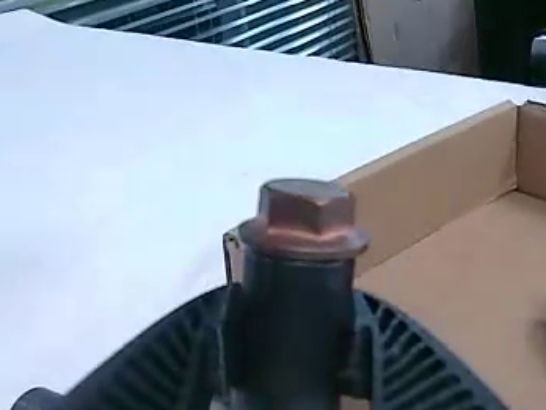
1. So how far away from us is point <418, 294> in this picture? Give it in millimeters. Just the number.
251
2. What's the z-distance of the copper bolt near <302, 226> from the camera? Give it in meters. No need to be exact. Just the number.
0.11
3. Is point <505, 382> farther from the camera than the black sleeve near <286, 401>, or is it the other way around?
point <505, 382>
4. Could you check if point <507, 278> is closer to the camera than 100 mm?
No.
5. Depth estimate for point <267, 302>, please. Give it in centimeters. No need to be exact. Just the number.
11
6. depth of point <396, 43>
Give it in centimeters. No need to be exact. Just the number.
116
